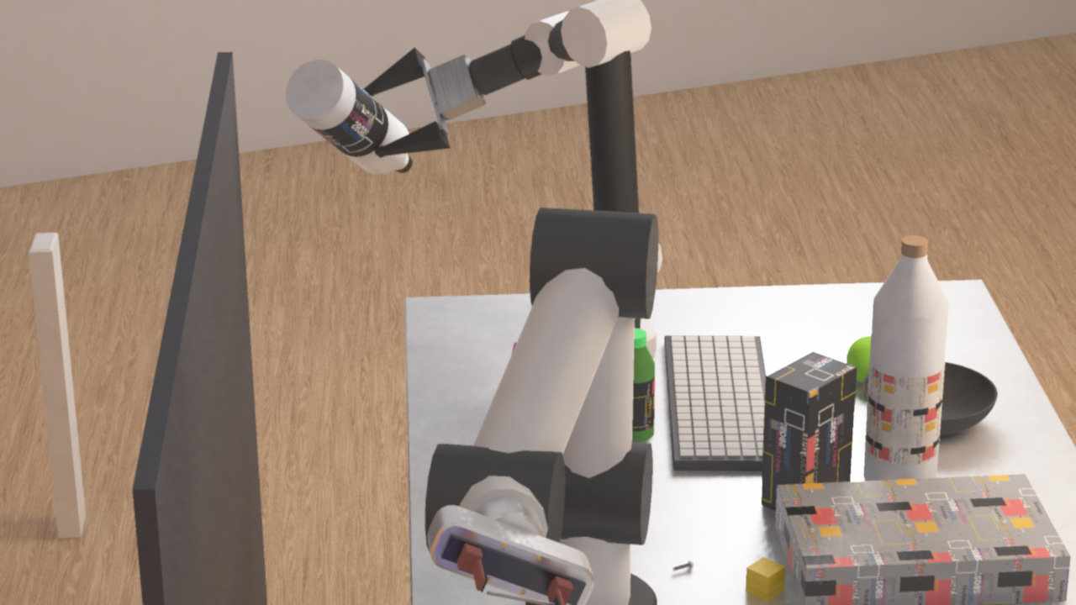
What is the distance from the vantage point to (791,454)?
2.767 metres

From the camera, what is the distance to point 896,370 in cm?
278.5

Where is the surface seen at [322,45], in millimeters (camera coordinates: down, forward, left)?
(-612, 5690, 514)

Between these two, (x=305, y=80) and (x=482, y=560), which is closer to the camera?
(x=482, y=560)

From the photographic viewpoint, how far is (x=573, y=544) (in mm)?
2507

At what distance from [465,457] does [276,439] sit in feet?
7.090

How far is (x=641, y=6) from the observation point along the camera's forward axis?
303.8 centimetres

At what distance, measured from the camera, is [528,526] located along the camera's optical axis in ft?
7.153

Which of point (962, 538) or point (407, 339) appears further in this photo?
point (407, 339)

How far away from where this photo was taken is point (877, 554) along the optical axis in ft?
8.568

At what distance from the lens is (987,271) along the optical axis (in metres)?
5.052

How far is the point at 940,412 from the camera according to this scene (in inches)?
111.53

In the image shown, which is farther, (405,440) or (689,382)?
(405,440)

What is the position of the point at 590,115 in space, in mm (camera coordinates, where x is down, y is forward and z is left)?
(-241, 3069, -68)

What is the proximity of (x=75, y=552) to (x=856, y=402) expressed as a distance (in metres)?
1.551

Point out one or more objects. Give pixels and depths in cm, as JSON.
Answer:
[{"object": "box", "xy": [921, 542], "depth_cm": 263.4}, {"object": "bottle", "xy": [906, 370], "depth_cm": 278.1}]

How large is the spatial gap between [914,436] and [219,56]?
107.0 cm

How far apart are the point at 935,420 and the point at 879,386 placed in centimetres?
8.1
